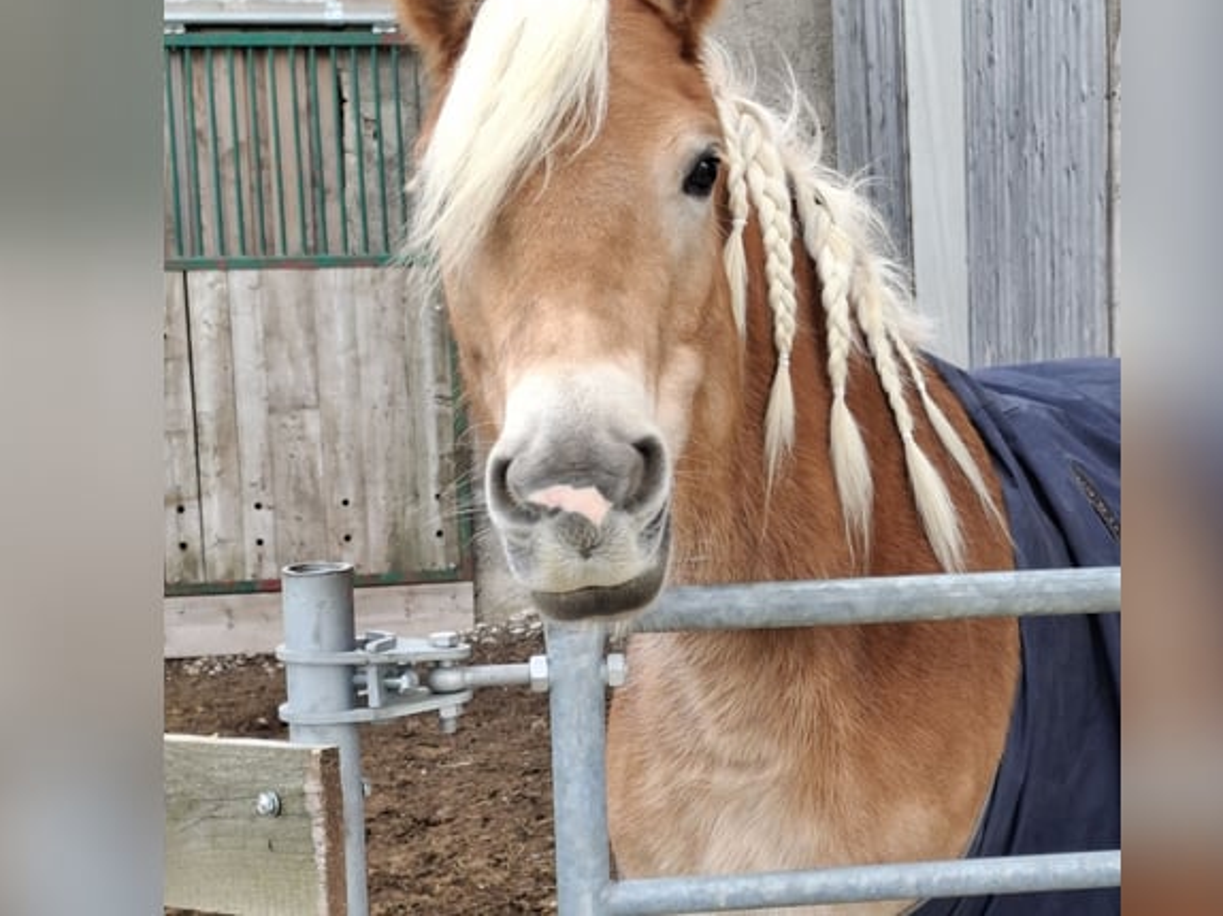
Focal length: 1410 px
What is the distance between the camera and the metal pipe at pixel (887, 601) (m)? Round it.
about 1.4 m
